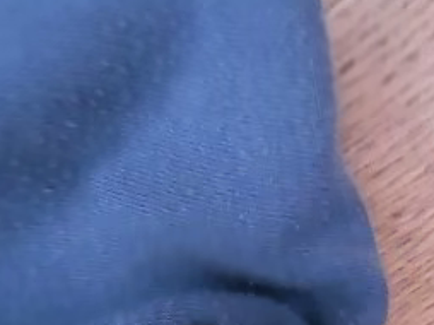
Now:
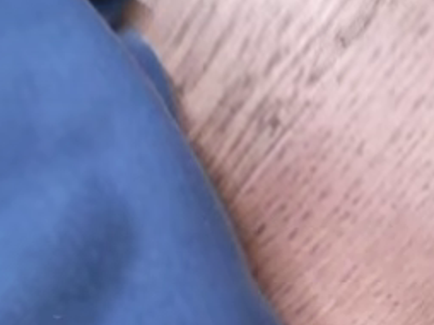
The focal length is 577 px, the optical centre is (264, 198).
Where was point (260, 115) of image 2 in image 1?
out of view
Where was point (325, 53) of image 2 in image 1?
out of view
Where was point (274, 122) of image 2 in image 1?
out of view
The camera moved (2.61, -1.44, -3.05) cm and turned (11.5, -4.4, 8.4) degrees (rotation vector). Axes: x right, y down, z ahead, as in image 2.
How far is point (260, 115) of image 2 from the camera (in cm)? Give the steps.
Match in image 1: out of view, so can't triangulate
Depth: about 15.7 cm
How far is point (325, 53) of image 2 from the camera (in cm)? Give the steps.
Match in image 1: out of view, so can't triangulate
Depth: about 15.4 cm
